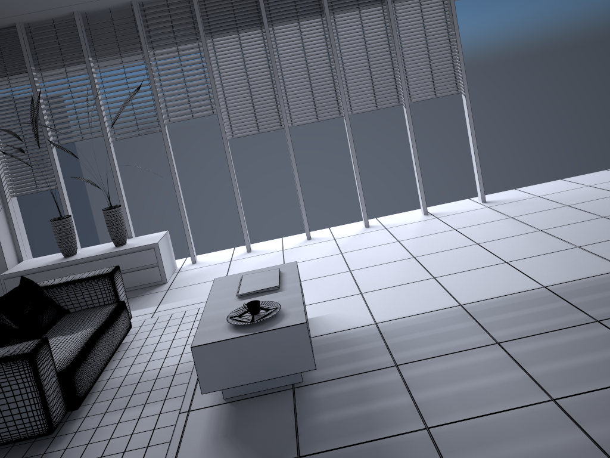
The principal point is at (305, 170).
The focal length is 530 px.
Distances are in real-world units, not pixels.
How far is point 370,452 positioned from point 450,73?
481 cm

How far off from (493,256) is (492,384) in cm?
195

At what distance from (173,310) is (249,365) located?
199 cm

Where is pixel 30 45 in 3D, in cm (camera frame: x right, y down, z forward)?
(-309, -140, 590)

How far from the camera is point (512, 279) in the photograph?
12.8 feet

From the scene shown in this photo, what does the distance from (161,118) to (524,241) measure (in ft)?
13.1

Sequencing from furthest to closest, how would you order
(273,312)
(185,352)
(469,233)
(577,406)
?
1. (469,233)
2. (185,352)
3. (273,312)
4. (577,406)

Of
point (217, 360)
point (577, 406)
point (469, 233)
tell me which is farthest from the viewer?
point (469, 233)

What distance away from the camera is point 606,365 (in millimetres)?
2616

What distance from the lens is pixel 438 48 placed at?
20.3 feet

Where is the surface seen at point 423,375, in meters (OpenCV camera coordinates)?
(0.65, 1.11, 2.86)

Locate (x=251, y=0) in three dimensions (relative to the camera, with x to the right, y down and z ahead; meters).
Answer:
(-0.61, -1.94, 6.00)

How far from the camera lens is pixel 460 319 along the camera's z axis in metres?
3.42

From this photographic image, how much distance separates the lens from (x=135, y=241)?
582cm

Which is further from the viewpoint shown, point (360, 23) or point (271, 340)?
point (360, 23)

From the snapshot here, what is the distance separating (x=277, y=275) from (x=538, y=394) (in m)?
1.83

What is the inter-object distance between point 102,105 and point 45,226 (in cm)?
1126

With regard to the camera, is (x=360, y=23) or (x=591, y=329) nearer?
(x=591, y=329)

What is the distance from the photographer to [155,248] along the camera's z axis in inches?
218

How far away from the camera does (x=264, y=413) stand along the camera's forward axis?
2794mm

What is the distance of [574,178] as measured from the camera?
21.8ft

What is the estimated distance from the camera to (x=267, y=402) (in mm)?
2898

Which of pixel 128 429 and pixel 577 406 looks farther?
pixel 128 429
